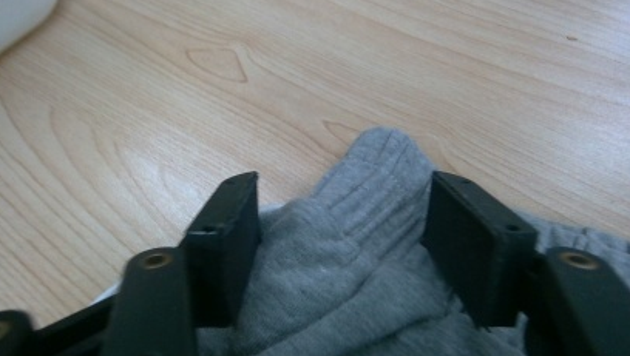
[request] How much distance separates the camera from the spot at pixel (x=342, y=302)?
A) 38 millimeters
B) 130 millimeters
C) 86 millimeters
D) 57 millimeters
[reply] C)
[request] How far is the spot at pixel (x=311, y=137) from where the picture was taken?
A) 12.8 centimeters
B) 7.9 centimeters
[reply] A)
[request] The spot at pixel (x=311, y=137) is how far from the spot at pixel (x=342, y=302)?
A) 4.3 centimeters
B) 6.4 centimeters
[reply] B)
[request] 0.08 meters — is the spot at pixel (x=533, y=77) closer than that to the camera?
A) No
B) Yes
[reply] A)
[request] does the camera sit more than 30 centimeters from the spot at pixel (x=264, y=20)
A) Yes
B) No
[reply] B)
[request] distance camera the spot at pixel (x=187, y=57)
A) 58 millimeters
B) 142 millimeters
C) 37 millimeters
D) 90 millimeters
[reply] B)
